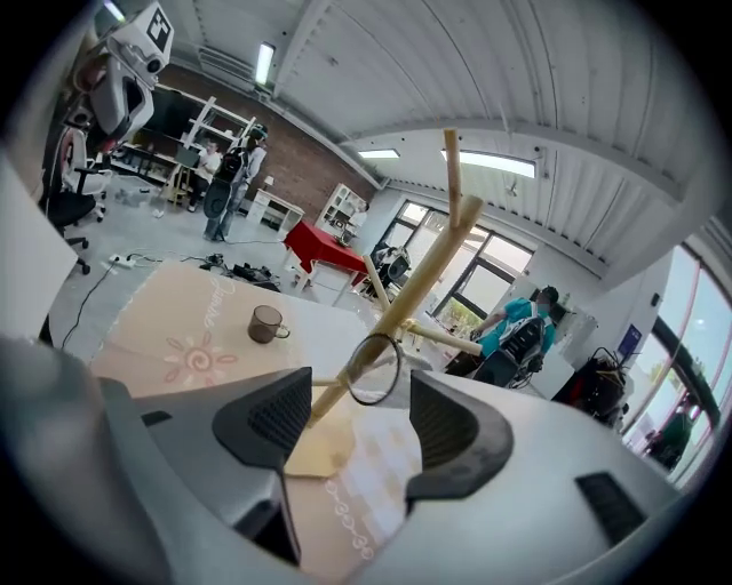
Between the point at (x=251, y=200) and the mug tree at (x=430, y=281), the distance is 4.73 m.
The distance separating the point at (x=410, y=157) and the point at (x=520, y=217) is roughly 2.39 m.
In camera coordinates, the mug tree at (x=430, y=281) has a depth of 0.14 m.
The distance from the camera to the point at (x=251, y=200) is 3.40 m.
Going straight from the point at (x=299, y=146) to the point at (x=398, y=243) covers 3.49 m.
